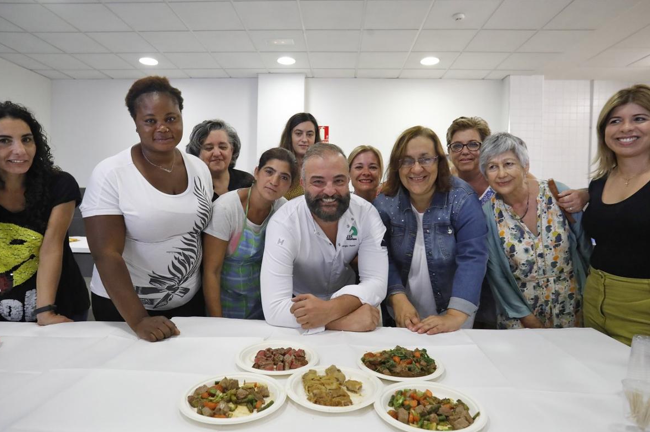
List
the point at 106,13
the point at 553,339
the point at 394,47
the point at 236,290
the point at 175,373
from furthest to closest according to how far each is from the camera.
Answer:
1. the point at 394,47
2. the point at 106,13
3. the point at 236,290
4. the point at 553,339
5. the point at 175,373

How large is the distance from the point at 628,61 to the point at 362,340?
6.16m

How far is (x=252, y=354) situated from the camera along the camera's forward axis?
4.47ft

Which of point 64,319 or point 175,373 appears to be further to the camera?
point 64,319

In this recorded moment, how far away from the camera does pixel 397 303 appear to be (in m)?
1.82

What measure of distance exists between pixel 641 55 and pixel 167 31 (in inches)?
234

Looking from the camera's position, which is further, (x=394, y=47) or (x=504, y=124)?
(x=504, y=124)

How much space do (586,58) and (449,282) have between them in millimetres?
5041

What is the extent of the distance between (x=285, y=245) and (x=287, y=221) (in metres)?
0.12

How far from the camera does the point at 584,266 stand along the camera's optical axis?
1.93 meters

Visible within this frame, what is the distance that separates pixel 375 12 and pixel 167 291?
3349mm

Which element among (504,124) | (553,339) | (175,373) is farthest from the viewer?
(504,124)

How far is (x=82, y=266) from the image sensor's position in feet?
12.7

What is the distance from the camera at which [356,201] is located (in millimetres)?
1903

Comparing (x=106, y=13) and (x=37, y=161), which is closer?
(x=37, y=161)

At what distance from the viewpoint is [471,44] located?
182 inches

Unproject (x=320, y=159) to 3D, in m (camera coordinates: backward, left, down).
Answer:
(-1.79, 0.02, -0.26)

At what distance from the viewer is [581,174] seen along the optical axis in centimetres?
652

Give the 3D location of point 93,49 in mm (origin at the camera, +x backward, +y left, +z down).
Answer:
(-4921, 2905, -2094)

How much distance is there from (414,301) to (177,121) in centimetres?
142

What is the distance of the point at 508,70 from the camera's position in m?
5.57

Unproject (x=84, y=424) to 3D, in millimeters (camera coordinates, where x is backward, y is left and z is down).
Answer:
(-954, 592, 514)

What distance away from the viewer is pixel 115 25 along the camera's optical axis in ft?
13.8
